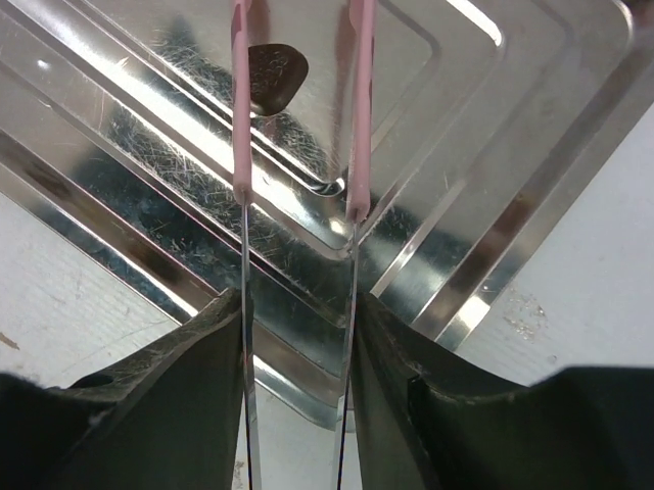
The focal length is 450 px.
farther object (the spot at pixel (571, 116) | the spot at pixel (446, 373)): spot at pixel (571, 116)
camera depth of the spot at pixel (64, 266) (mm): 202
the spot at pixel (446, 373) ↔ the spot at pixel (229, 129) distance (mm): 159
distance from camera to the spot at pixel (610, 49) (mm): 211
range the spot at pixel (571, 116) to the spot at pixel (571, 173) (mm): 27
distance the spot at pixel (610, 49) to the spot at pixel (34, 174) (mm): 274
